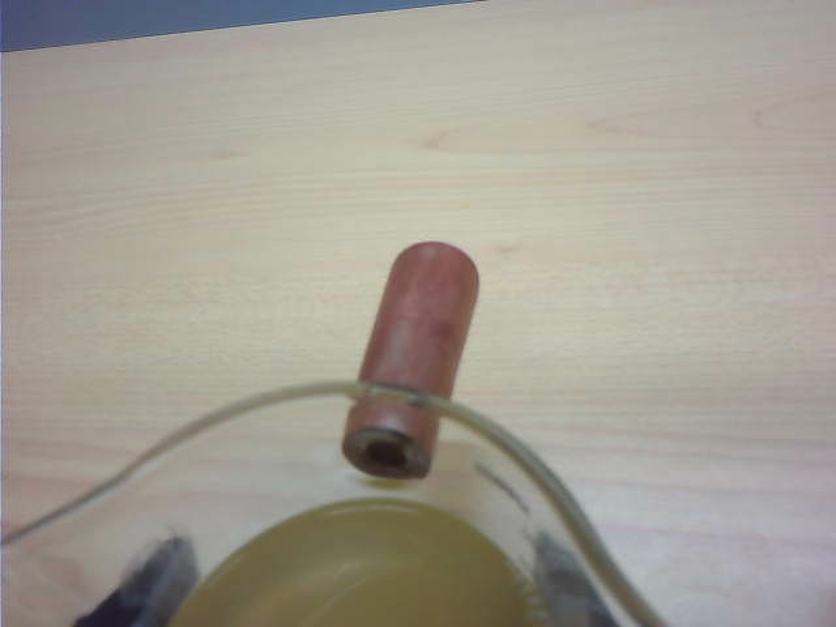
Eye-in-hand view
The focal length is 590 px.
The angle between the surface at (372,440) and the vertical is 15 degrees.
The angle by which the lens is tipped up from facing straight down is 48 degrees.
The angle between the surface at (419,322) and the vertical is 79 degrees.
